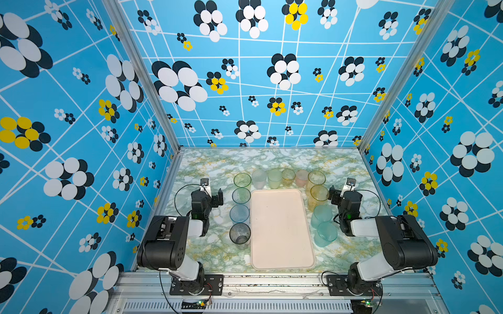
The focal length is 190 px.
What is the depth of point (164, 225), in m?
0.529
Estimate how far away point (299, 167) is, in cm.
112.7
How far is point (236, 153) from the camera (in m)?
1.194
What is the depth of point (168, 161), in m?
1.187
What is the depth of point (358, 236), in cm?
66.4
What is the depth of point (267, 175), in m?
0.978
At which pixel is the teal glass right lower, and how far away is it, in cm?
(325, 235), 87.3 cm
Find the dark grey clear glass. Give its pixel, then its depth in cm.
(240, 235), 86.4 cm
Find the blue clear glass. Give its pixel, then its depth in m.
(240, 213), 0.864 m
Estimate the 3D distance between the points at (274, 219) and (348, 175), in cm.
49.9
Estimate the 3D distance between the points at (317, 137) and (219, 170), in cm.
64.3
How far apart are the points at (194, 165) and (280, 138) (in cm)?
55.5
